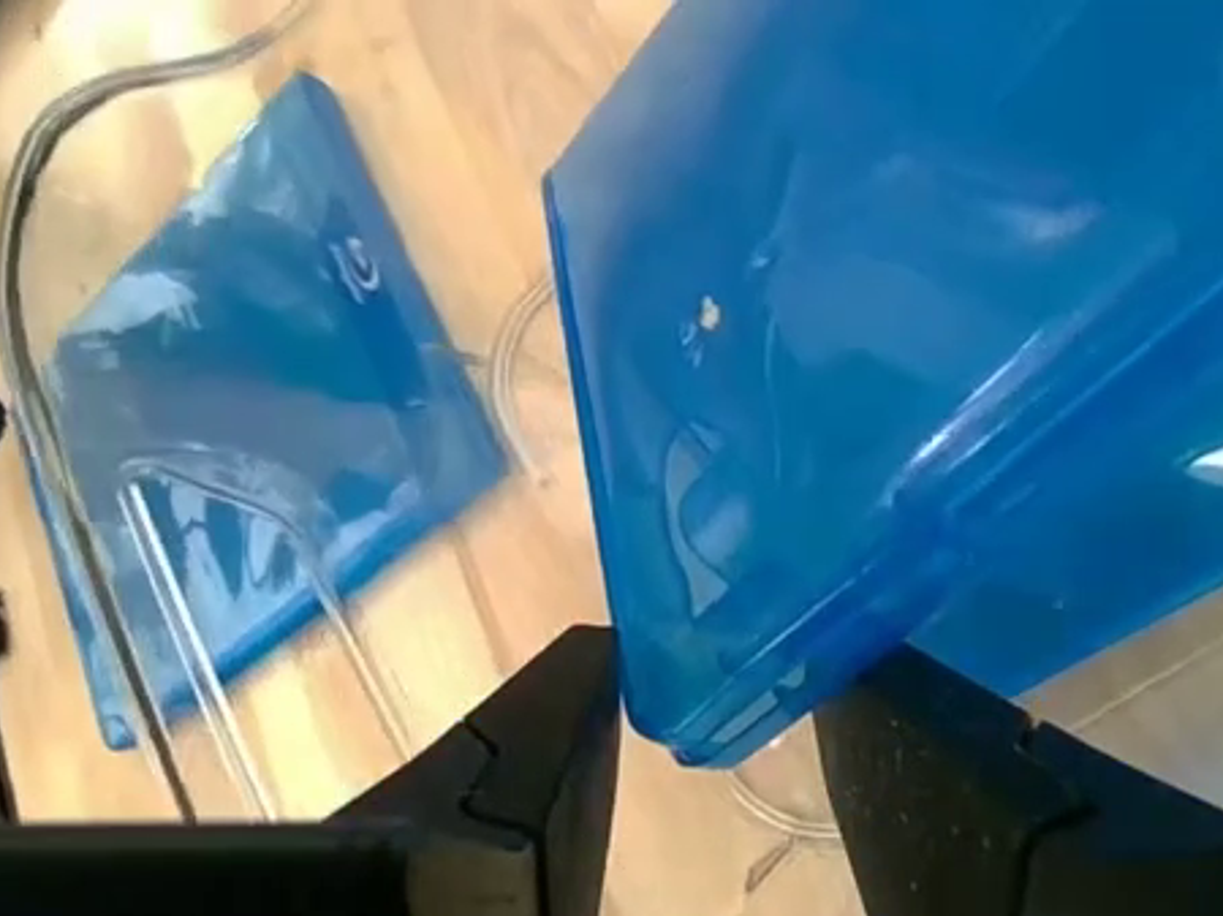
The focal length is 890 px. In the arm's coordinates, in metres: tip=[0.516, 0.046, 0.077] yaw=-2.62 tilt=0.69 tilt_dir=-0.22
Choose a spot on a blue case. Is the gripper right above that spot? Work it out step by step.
Blue case: at (281, 436)
Where the gripper would land: (891, 617)
Error right in the picture ≈ -0.166 m
Error up in the picture ≈ 0.046 m
Picture right, in the arm's axes = (cos(yaw), sin(yaw)) = (cos(-2.62), sin(-2.62)) = (-0.867, -0.498)
Picture up, in the arm's axes = (-sin(yaw), cos(yaw)) = (0.498, -0.867)
Move = error right * picture right + error up * picture up = -0.166 * (-0.867, -0.498) + 0.046 * (0.498, -0.867) = (0.167, 0.043) m
Target = tip + move = (0.516, 0.046) + (0.167, 0.043) = (0.683, 0.089) m
Distance to move = sqrt(0.167^2 + 0.043^2) = 0.172 m
Lined up (within 0.02 m)? 0.172 >= 0.02, so no
